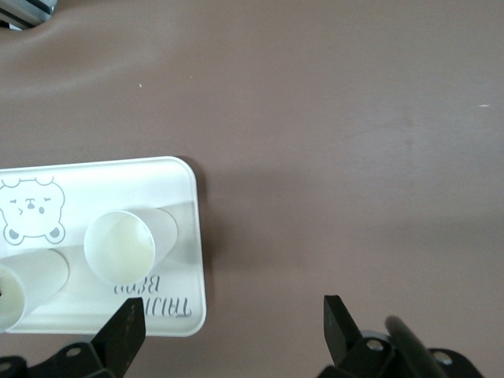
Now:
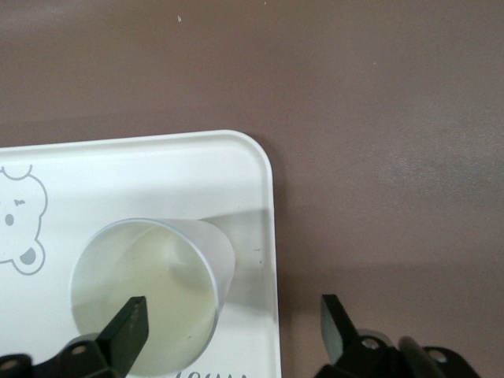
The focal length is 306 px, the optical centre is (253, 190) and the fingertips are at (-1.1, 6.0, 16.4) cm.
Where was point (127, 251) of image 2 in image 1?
[112, 228]
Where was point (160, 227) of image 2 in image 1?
[130, 215]
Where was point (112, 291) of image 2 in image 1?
[104, 250]
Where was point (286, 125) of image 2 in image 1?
[205, 152]
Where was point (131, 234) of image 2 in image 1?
[113, 219]
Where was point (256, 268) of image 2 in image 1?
[190, 235]
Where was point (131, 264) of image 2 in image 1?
[114, 235]
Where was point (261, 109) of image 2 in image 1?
[190, 142]
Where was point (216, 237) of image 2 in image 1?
[165, 219]
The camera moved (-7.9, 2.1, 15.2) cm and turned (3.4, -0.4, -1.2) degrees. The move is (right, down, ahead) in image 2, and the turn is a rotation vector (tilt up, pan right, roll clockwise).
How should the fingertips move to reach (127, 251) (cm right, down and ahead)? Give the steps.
Match in image 1: (112, 228)
Lens distortion: small, but the parallax is too slight for a reliable depth
Depth ≈ 18.9 cm
Right of the camera = (x − centre x) × depth ÷ focal length = (127 − 253) × 18.9 ÷ 306 = -7.8 cm
Down from the camera = (y − centre y) × depth ÷ focal length = (251 − 190) × 18.9 ÷ 306 = 3.8 cm
From the fingertips = (right, down, depth) − fingertips = (-7.8, 3.8, 18.9) − (-1.1, 6.0, 16.4) = (-6.7, -2.2, 2.5) cm
Would the fingertips close on that exact spot? no
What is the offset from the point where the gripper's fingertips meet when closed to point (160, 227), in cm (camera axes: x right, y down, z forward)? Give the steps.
Match in image 1: (130, 215)
Lens distortion: small, but the parallax is too slight for a reliable depth
Depth ≈ 21.5 cm
Right of the camera = (x − centre x) × depth ÷ focal length = (160 − 253) × 21.5 ÷ 306 = -6.5 cm
Down from the camera = (y − centre y) × depth ÷ focal length = (227 − 190) × 21.5 ÷ 306 = 2.6 cm
From the fingertips = (right, down, depth) − fingertips = (-6.5, 2.6, 21.5) − (-1.1, 6.0, 16.4) = (-5.4, -3.4, 5.1) cm
Would the fingertips close on that exact spot? no
